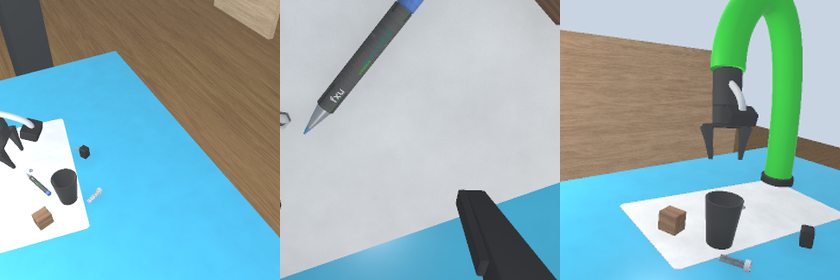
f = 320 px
Tell me the distance from the viewpoint to the marker at pixel [366, 54].
Options: 18.3 centimetres | 9.1 centimetres | 4.6 centimetres | 36.6 centimetres
Answer: 18.3 centimetres
Point [457, 116]: more than 10 centimetres from the lens or not?
Options: No | Yes
Answer: Yes
Length of the straight line joining point [438, 114] and the nut at pixel [281, 124]?
Options: 18.7 centimetres | 33.7 centimetres | 10.4 centimetres
Answer: 10.4 centimetres
Can you tell me whether the nut at pixel [281, 124] or point [390, 240] is closer to the camera?
Options: the nut at pixel [281, 124] | point [390, 240]
Answer: the nut at pixel [281, 124]
So how far away from us is point [480, 171] in this picture?
Options: 95.5 centimetres | 191.6 centimetres | 23.7 centimetres | 47.6 centimetres
Answer: 23.7 centimetres
